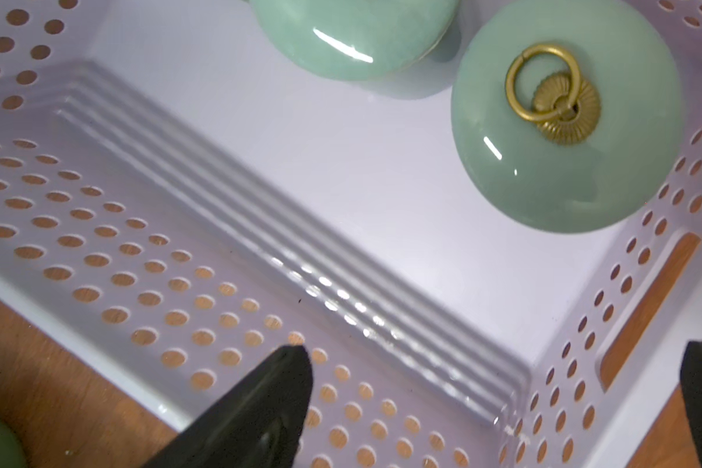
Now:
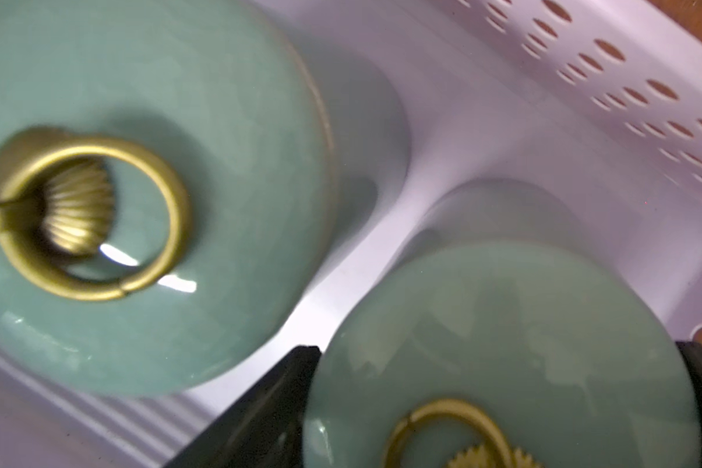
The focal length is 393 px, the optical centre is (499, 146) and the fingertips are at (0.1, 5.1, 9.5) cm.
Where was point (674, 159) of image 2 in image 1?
[669, 10]
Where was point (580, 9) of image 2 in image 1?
out of view
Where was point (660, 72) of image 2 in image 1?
out of view
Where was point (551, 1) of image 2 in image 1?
out of view
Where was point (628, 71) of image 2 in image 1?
out of view
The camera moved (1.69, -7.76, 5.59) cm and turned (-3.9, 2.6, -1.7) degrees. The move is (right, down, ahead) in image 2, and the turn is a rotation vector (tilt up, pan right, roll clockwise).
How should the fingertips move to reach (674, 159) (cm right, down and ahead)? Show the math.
Same point in image 1: (669, 10)
Lens distortion: small
With the camera's turn undone = (669, 10) rotated by (3.9, -2.6, 1.7) degrees = (657, -13)
Parallax in y = -13 - 159 = -172 px
Pixels from centre = -13 - 146 = -159 px
Depth = (focal length * move down - pixels from centre * move ahead) / parallax = (393 * (-7.76) - (-159) * 5.59) / (-172) = (-3049.68 - (-888.81)) / (-172) = -2160.87 / (-172) = 12.6 cm
Right of the camera = (x - centre x) * depth / focal length = (674 - 499) * 12.6 / 393 = 5.6 cm
Down from the camera = (y - centre y) * depth / focal length = (159 - 146) * 12.6 / 393 = 0.4 cm
From the fingertips = (right, down, depth) - fingertips = (5.6, 0.4, 12.6) - (0.1, 5.1, 9.5) = (5.5, -4.7, 3.1) cm
Would closing now pinch that exact spot? no
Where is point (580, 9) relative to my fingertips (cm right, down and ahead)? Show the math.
Same point in image 1: out of view, so can't triangulate
Depth by eye ~ 7.8 cm
Right of the camera ~ 1.6 cm
Down from the camera ~ -2.5 cm
From the fingertips = (right, down, depth) - fingertips = (1.6, -2.5, 7.8) - (0.1, 5.1, 9.5) = (1.5, -7.6, -1.7) cm
Would closing now pinch that exact spot? no
